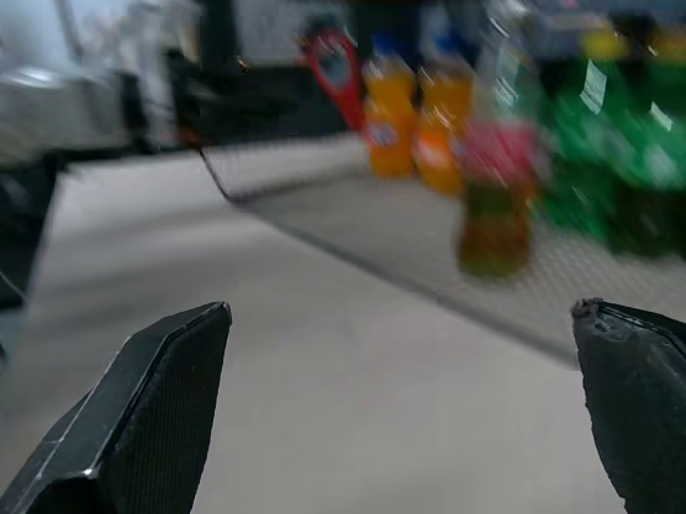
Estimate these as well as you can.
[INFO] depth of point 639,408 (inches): 2.9
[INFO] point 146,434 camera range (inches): 2.5
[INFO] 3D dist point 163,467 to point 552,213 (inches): 16.7
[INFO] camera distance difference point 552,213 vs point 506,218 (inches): 4.1
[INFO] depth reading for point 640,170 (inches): 13.4
